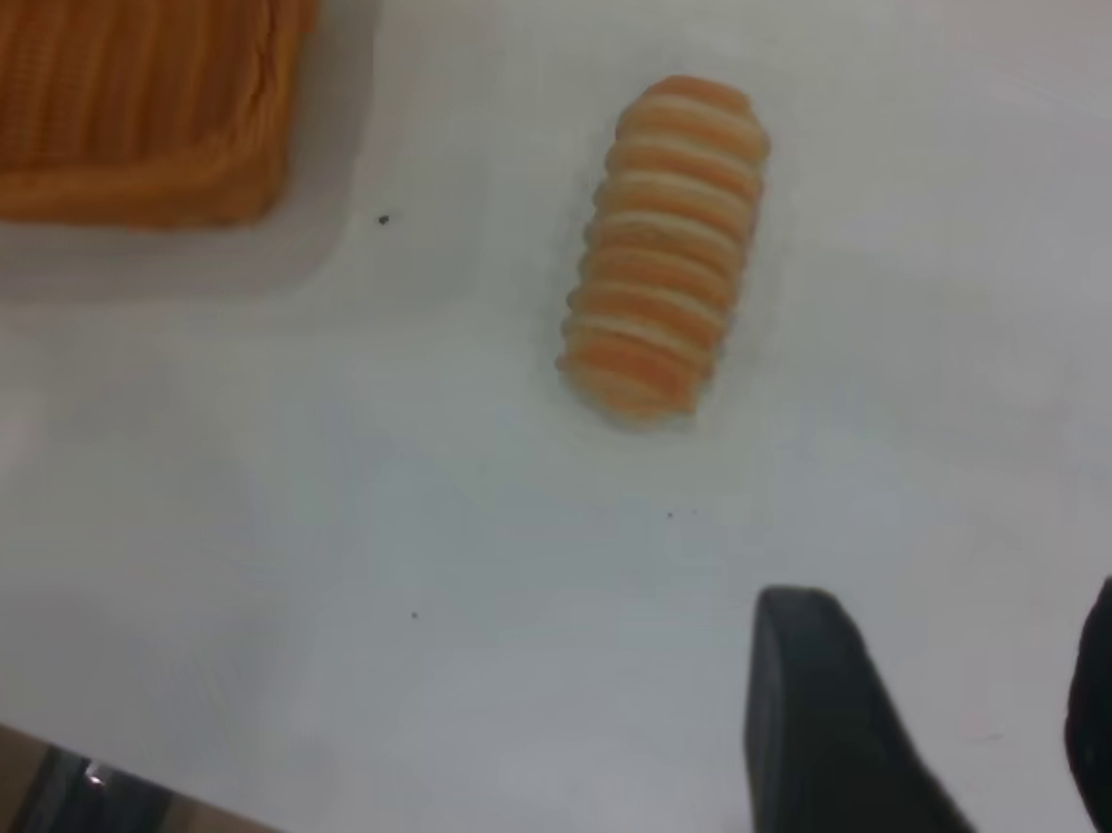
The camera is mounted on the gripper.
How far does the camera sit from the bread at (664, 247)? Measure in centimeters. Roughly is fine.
44
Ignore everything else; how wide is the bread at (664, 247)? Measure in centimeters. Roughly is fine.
6
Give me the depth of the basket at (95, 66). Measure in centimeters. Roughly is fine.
53
